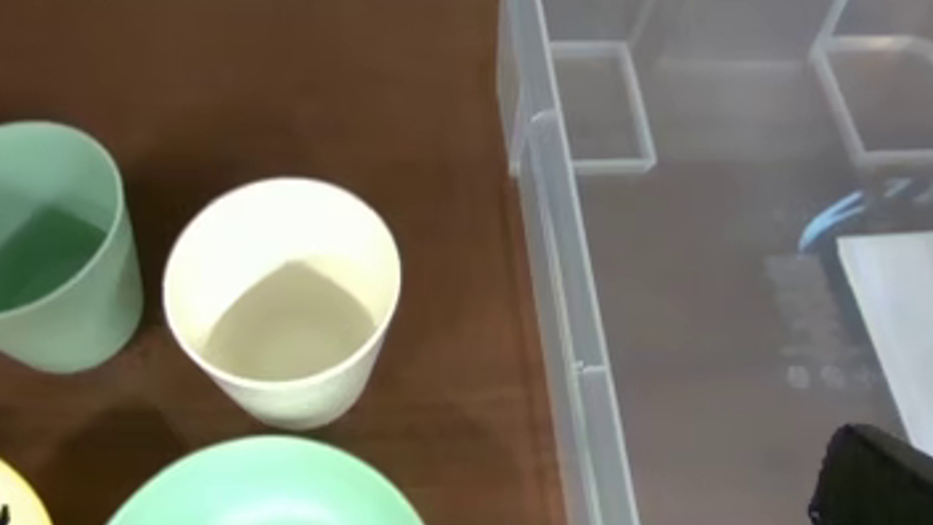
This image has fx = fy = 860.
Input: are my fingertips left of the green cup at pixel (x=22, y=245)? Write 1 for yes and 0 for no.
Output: 0
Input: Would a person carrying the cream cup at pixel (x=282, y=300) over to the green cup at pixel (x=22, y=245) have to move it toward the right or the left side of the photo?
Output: left
